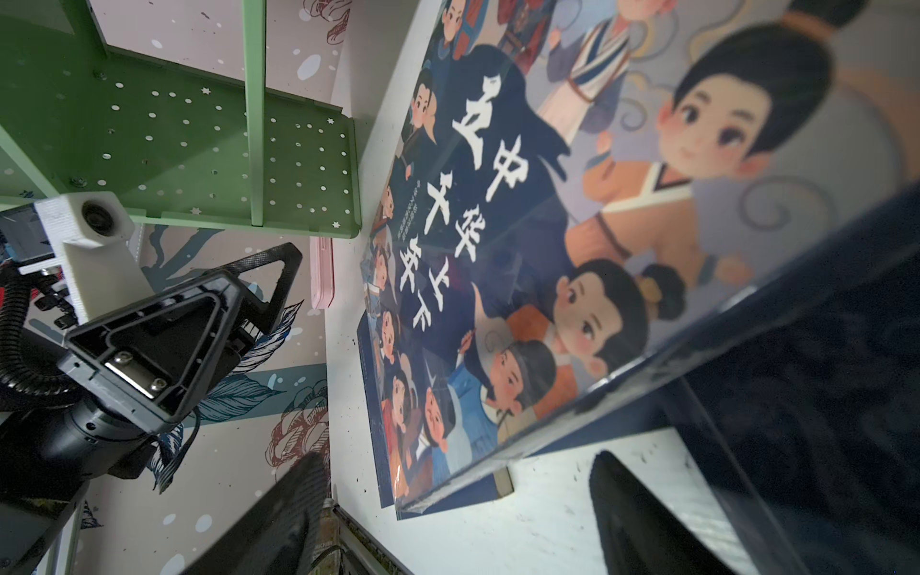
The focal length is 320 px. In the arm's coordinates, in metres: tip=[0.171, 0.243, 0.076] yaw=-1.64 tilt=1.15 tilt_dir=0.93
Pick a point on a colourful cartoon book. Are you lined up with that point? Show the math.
Colourful cartoon book: at (634, 152)
Spot straight below the gripper: (506, 453)
Offset right in the picture ≈ 0.044 m
Offset up in the picture ≈ 0.075 m
Picture right, in the arm's axes = (cos(yaw), sin(yaw)) = (cos(-1.64), sin(-1.64)) = (-0.069, -0.998)
Picture up, in the arm's axes = (-sin(yaw), cos(yaw)) = (0.998, -0.069)
Move = offset right × picture right + offset up × picture up = 0.044 × (-0.069, -0.998) + 0.075 × (0.998, -0.069) = (0.072, -0.049) m
Goal = tip + move = (0.171, 0.243) + (0.072, -0.049) = (0.243, 0.194) m
Length of the move = √(0.072² + (-0.049)²) = 0.087 m
Lined up (within 0.02 m)? 0.087 ≥ 0.02, so no
